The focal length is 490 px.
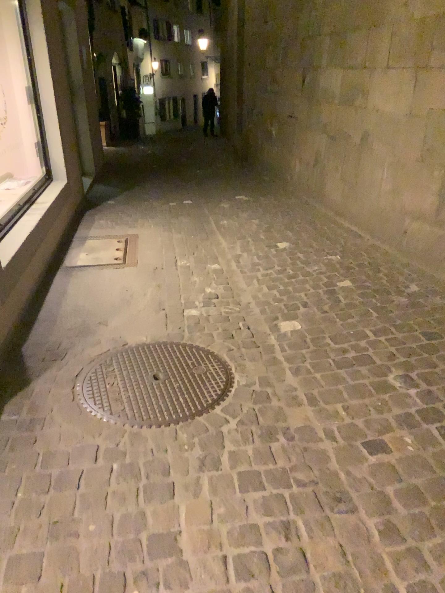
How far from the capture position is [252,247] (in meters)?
4.01

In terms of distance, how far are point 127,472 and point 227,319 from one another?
4.14ft

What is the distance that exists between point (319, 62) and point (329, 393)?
393 centimetres

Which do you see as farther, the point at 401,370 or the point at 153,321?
the point at 153,321

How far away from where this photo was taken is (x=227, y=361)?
247cm

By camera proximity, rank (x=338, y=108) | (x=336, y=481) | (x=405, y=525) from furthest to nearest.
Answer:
(x=338, y=108)
(x=336, y=481)
(x=405, y=525)

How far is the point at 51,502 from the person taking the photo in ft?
5.43

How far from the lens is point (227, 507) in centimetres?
164

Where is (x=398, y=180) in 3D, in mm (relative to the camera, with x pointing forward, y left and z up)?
(3609, -1298, 802)

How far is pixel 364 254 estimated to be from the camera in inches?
146

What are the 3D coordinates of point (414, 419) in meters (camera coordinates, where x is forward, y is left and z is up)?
(1.98, -0.78, -0.52)

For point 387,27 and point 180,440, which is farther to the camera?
point 387,27

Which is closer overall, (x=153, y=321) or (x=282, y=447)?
(x=282, y=447)

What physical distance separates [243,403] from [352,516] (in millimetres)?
690

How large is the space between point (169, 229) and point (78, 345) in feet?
6.83

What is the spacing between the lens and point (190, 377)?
2.33 meters

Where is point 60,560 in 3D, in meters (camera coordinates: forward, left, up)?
(1.47, 0.48, -0.81)

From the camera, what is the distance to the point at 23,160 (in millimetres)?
3807

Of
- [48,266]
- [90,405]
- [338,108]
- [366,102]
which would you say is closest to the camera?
[90,405]

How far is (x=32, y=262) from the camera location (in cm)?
308

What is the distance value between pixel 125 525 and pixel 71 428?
0.55 meters

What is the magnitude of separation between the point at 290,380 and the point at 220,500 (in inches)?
30.4

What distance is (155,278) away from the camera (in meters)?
3.47
